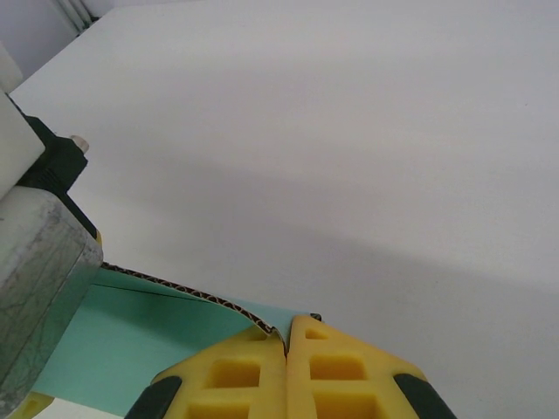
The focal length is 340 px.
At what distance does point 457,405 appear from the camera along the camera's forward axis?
169 mm

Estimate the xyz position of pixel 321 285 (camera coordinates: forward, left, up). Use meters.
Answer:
(0.223, -0.026, -0.050)

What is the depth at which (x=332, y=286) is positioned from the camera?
22.1cm

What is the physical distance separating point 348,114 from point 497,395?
0.781 ft

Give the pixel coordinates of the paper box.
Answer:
[140, 336]

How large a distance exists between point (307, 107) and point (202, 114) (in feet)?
0.381

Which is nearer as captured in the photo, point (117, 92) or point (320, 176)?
point (320, 176)

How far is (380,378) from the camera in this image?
6.3cm

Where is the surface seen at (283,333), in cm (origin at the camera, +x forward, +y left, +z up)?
(8.2, 0.0, -3.0)

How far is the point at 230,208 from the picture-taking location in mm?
280

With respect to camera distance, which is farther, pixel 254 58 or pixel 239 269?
pixel 254 58

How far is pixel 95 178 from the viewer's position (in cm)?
34.3

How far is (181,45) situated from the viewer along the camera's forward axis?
480 millimetres

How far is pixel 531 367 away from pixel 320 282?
4.69 inches

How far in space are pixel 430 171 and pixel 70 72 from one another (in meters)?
0.533

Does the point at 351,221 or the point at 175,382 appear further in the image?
the point at 351,221

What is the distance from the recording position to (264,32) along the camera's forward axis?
449mm

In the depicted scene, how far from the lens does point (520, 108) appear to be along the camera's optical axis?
27.5 centimetres
